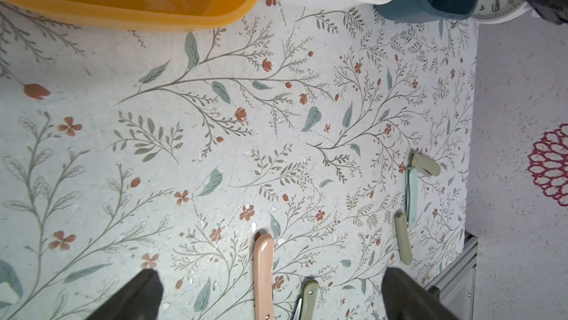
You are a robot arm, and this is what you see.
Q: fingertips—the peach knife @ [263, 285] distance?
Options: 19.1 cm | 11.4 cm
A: 19.1 cm
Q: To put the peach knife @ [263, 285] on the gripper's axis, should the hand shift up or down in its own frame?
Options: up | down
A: down
